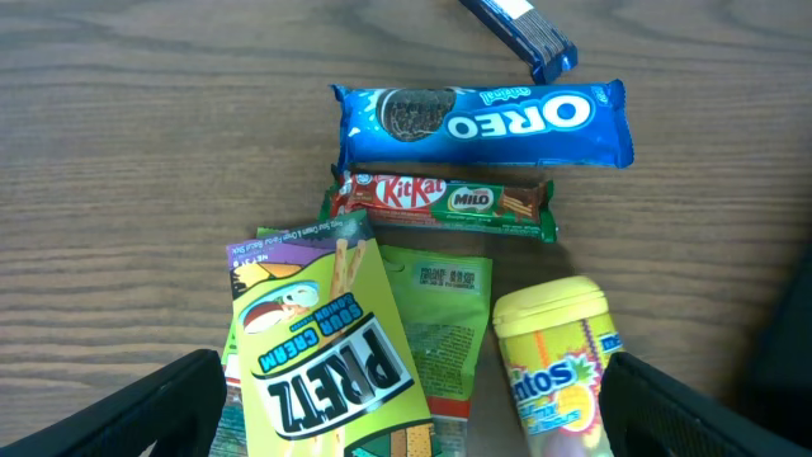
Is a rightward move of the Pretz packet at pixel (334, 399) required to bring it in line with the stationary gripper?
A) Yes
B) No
A) Yes
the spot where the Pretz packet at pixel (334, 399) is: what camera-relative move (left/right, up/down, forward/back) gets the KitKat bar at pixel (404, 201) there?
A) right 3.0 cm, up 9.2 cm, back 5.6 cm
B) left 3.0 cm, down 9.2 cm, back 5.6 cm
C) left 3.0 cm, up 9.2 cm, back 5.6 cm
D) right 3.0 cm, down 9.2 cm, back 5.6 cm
B) left 3.0 cm, down 9.2 cm, back 5.6 cm
